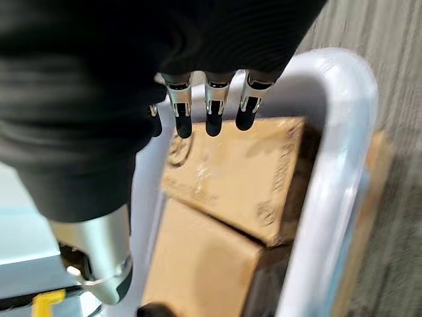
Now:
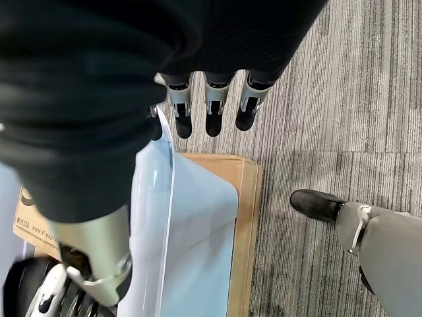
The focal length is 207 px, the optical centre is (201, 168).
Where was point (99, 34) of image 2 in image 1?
on the gripper
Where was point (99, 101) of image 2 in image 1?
on the gripper
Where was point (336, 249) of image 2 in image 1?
out of view
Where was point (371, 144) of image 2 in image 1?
out of view
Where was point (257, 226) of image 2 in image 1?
[374, 220]
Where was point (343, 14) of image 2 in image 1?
out of view
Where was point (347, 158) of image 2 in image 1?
out of view
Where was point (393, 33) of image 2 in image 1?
out of view
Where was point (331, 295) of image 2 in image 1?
out of view
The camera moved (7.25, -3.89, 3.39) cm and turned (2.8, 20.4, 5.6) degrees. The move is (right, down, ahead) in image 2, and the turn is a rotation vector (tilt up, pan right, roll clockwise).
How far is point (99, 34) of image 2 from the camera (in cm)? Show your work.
Match in image 1: it moves with the camera, so can't triangulate
Depth by eye: about 4.0 cm
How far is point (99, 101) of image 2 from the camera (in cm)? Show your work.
Match in image 1: it moves with the camera, so can't triangulate
Depth by eye: about 4.5 cm
